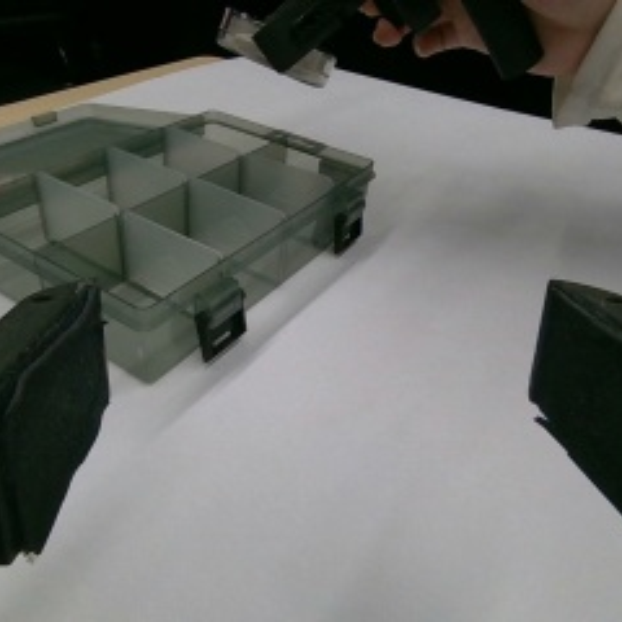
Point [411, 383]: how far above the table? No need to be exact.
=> ~0 millimeters
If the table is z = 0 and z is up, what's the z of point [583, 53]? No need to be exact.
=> ~113 millimeters
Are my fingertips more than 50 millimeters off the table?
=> yes
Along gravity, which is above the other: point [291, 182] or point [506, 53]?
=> point [506, 53]
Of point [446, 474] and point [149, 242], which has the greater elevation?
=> point [149, 242]
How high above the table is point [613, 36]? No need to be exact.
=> ~124 millimeters
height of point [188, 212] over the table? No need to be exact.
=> ~22 millimeters
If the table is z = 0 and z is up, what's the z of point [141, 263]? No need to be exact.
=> ~16 millimeters
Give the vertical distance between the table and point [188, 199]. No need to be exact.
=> ~30 millimeters
